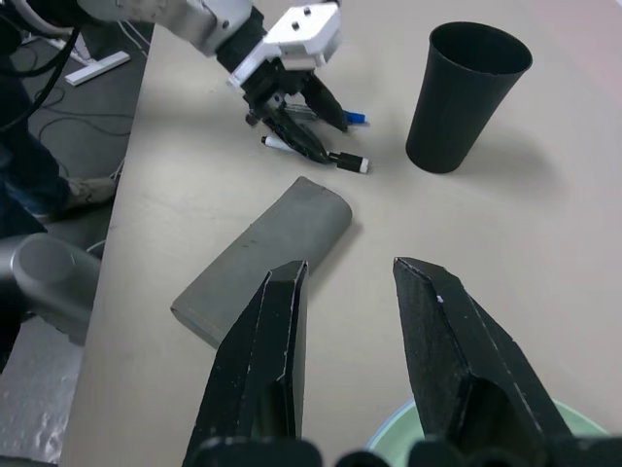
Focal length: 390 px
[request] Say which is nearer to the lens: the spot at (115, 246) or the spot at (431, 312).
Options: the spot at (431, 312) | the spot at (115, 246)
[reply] the spot at (431, 312)
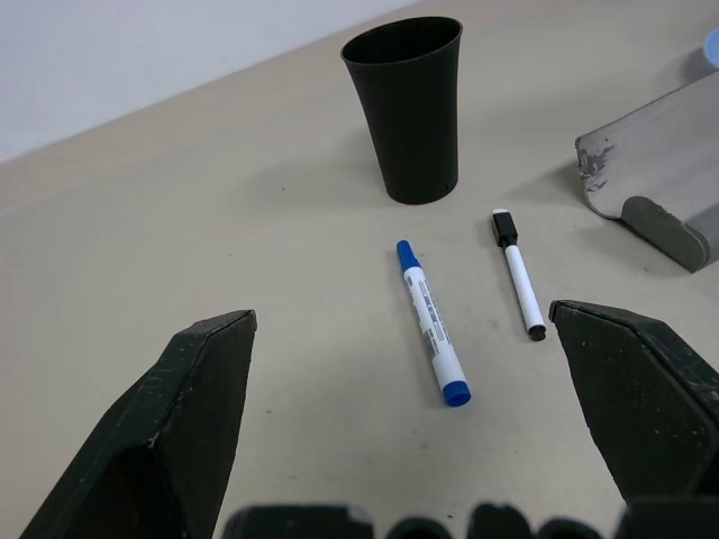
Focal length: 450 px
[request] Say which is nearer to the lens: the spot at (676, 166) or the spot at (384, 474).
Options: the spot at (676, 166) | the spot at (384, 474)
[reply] the spot at (384, 474)
